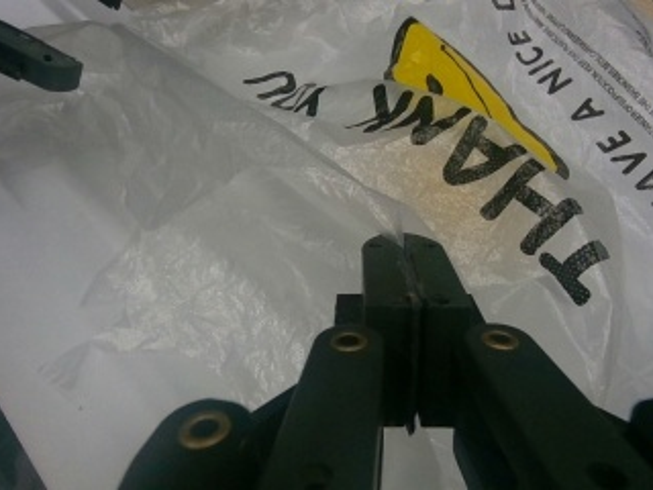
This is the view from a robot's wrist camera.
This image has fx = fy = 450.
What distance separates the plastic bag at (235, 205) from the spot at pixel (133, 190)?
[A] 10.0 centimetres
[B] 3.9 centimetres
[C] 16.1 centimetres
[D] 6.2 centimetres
[D]
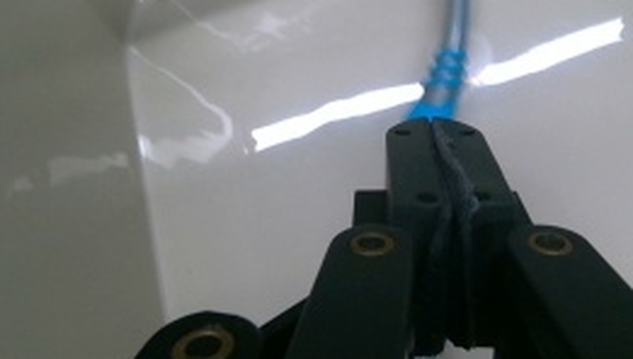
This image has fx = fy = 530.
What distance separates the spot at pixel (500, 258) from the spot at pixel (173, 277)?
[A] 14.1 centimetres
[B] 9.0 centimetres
[B]
